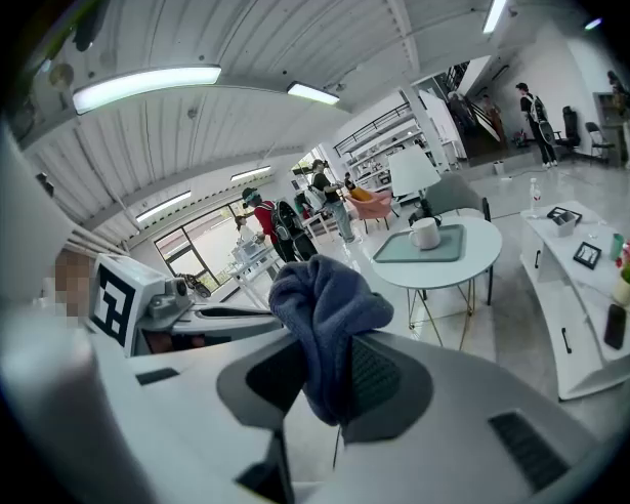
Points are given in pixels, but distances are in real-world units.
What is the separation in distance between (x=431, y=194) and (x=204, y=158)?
3490 mm

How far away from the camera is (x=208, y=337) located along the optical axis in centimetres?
10.6

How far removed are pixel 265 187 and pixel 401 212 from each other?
12.801 ft

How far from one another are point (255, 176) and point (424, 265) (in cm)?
500.7

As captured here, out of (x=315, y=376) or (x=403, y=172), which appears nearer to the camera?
(x=315, y=376)

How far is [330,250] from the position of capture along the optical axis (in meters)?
3.038

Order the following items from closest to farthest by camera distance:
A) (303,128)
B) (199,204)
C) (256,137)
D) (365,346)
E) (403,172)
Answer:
(365,346) → (403,172) → (256,137) → (303,128) → (199,204)

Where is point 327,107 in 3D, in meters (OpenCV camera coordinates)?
(0.212, -2.960, 2.456)

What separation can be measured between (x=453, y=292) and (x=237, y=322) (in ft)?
4.388

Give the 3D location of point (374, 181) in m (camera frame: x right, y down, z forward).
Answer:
(1.426, -1.705, 3.395)

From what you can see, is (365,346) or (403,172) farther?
(403,172)

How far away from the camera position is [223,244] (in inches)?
162.88

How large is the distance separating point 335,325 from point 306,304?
0.023 m

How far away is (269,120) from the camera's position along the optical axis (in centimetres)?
225.9

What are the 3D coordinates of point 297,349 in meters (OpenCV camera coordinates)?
(-0.011, 0.059, 0.085)

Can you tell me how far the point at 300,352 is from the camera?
0.088m

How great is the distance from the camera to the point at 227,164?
2796 millimetres

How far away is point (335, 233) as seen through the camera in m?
3.620

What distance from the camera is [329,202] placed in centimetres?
265.1

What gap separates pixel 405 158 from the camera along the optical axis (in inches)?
18.96

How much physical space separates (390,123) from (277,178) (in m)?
3.612

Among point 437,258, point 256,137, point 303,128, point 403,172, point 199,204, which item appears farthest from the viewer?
point 199,204

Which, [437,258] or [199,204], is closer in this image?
[437,258]
